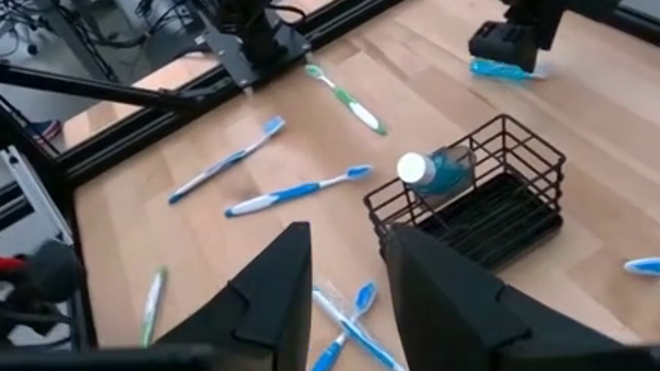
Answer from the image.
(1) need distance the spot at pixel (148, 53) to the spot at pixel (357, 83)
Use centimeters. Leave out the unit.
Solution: 205.0
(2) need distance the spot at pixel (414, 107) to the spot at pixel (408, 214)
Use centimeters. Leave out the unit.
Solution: 17.0
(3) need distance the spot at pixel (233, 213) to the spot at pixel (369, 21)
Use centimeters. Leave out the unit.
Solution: 38.8
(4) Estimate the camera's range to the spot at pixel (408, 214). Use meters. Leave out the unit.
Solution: 0.510
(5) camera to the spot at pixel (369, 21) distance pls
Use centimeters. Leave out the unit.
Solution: 76.6
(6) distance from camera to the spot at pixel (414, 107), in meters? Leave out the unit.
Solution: 0.618
